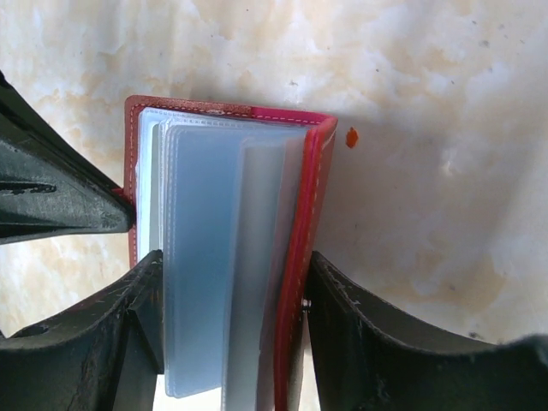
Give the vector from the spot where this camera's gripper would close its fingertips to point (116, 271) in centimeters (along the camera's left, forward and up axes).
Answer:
(9.0, 9.0, -2.3)

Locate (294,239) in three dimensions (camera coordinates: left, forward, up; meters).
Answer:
(-0.006, 0.111, -0.010)

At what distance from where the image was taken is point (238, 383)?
118 mm

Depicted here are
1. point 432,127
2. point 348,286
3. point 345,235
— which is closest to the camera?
point 348,286

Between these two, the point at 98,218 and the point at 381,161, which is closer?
the point at 381,161

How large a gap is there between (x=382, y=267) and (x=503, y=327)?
42 mm

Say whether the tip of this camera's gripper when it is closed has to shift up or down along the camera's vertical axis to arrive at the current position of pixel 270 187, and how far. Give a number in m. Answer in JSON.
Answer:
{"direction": "up", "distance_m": 0.026}

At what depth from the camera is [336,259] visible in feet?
0.499

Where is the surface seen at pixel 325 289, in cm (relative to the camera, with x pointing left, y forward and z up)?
(-1.5, 10.9, -2.5)

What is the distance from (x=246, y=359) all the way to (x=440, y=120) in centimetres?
10.0

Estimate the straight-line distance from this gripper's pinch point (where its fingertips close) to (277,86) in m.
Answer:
0.074

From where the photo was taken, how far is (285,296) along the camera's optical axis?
0.372ft

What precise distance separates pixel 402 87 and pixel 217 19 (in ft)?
0.299

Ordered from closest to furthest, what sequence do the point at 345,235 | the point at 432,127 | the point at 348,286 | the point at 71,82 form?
1. the point at 348,286
2. the point at 432,127
3. the point at 345,235
4. the point at 71,82

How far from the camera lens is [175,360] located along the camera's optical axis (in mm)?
119

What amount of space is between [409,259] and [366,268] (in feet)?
0.055

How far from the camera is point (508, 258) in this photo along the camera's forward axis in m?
0.120

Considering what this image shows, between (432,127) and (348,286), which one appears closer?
(348,286)

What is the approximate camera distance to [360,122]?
0.459 feet

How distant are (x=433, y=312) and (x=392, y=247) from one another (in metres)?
0.026

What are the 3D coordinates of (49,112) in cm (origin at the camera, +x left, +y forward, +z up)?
(16.5, 25.9, 6.8)

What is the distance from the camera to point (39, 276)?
302 mm

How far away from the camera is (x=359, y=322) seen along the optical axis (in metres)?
0.081

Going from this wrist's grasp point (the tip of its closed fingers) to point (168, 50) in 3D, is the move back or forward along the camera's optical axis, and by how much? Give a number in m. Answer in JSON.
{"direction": "forward", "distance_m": 0.039}

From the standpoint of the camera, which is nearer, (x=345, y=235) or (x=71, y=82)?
(x=345, y=235)

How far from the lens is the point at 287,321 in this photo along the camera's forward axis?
0.114m

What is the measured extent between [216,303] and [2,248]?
0.336 m
